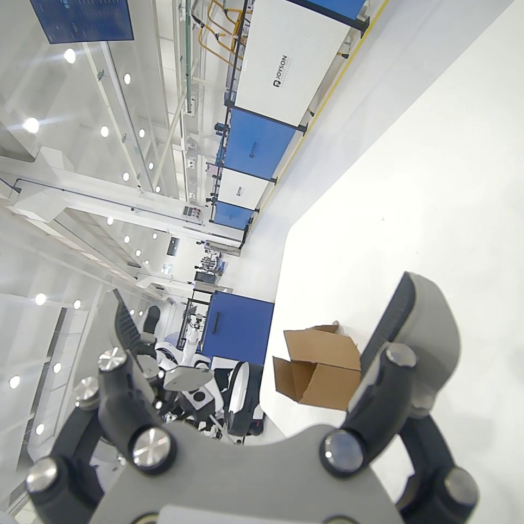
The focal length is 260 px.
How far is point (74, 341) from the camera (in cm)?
581.6
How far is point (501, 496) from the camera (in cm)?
17.8
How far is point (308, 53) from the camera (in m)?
2.81
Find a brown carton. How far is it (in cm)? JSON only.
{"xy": [319, 364], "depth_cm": 35.7}
